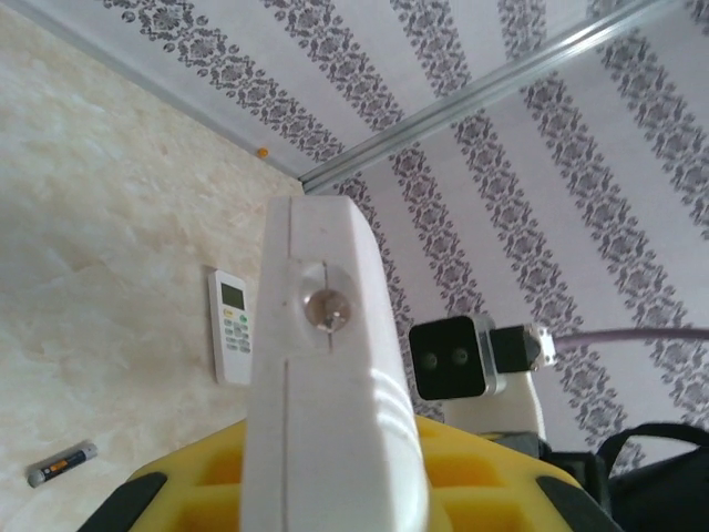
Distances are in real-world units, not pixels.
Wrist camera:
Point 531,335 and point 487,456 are 6.6 inches apart.
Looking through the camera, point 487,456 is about 2.8 inches away.
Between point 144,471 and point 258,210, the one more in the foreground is point 144,471.
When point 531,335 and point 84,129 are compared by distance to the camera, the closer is point 531,335.
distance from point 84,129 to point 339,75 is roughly 15.8 inches
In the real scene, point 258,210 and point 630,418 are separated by 25.7 inches, point to point.
